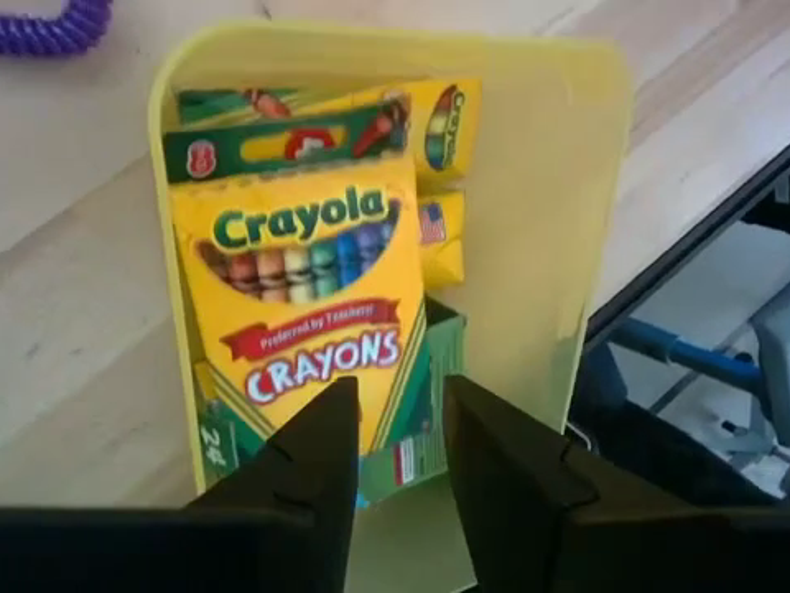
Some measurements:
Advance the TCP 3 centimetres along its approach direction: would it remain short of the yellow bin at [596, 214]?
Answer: Yes
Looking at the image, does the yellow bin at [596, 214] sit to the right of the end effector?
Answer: Yes
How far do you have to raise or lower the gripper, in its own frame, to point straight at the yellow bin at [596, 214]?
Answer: 2.5 centimetres up
